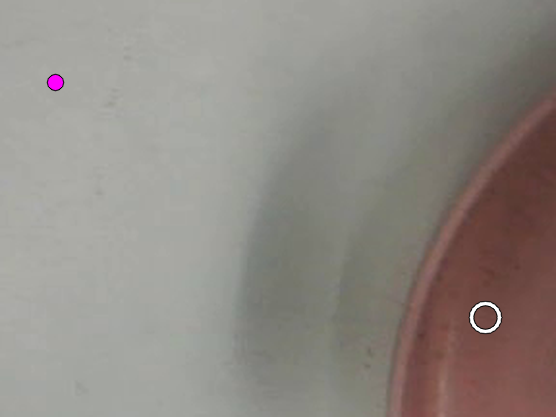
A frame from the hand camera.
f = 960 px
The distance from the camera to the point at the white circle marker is 245 millimetres.
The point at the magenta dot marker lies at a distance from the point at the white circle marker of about 121 millimetres.
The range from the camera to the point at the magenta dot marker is 236 millimetres.
